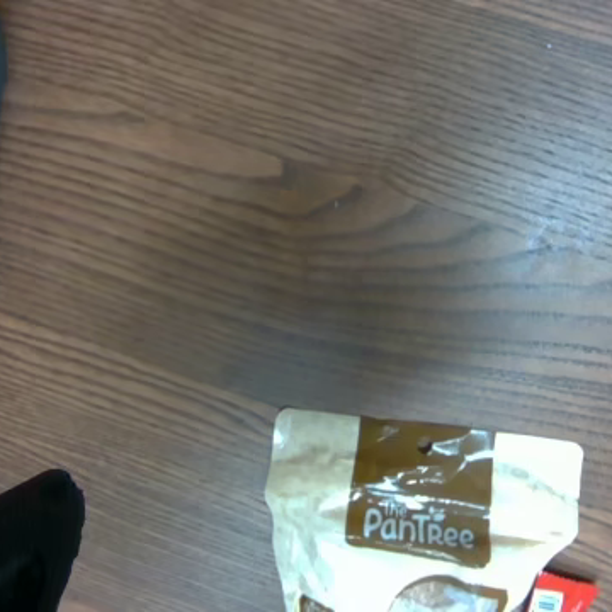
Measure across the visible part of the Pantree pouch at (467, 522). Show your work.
Real span ≈ 15.3 cm
Edges: (271, 509), (574, 530)
Span in pixels = √((574 - 271)² + (530 - 509)²) = 304 px
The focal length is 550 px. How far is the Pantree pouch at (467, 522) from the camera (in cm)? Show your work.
Depth = focal length · real span / span in pixels = 550 · 15.3 / 304 = 27.7 cm
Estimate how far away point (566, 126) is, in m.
0.25
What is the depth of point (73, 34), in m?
0.27
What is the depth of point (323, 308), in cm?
27.8
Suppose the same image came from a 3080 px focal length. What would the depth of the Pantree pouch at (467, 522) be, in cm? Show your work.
Depth = focal length · real span / span in pixels = 3080 · 15.3 / 304 = 155.0 cm
